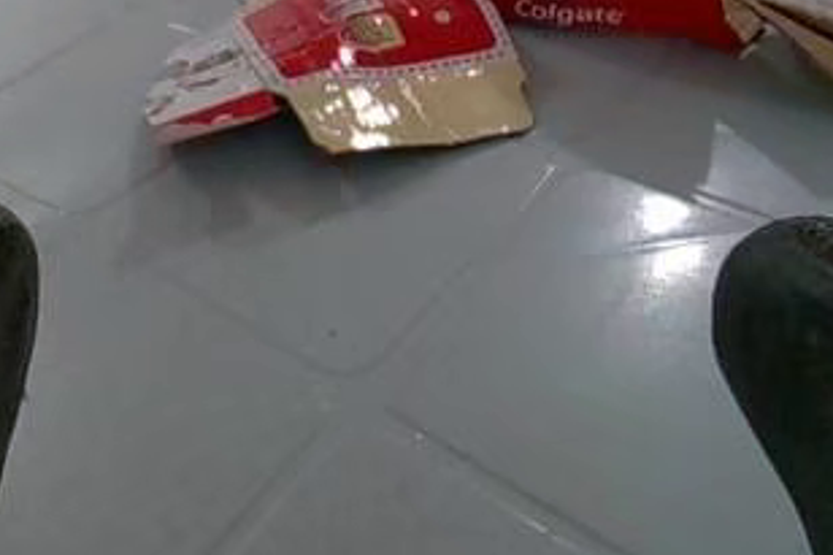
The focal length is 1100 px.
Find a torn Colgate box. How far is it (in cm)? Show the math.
Pixel: (385, 58)
Edge pixels: (166, 70), (511, 48)
Size in pixels = √((511 - 166)² + (70 - 48)²) = 346 px
Actual size ≈ 12.0 cm
Depth = focal length · actual size / size in pixels = 1100 · 12.0 / 346 = 38.2 cm
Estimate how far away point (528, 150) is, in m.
0.317
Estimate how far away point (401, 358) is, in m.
0.247
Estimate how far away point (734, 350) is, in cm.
10.1
